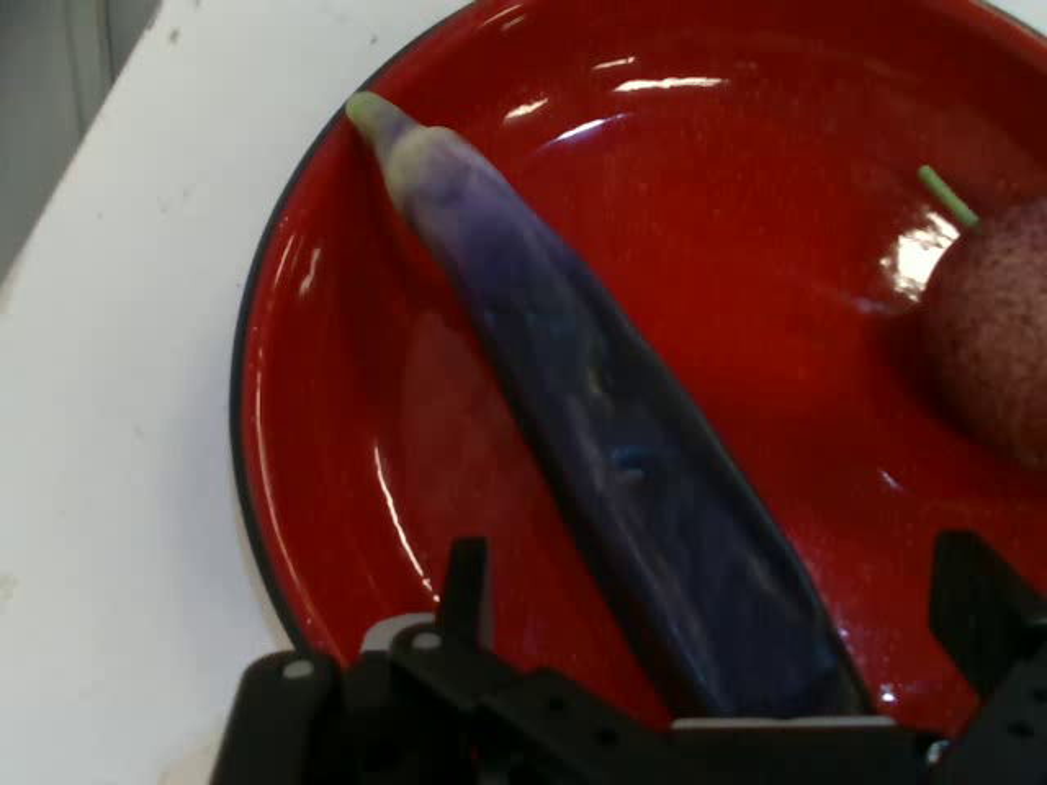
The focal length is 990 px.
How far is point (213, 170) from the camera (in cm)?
30.1
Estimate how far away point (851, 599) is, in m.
0.24
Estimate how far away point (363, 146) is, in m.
0.26
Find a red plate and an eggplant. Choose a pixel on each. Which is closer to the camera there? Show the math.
Red plate: pixel (736, 195), depth ≈ 28.3 cm
Eggplant: pixel (571, 360), depth ≈ 21.9 cm
Compare the depths: 21.9 < 28.3
Closer to the camera: eggplant
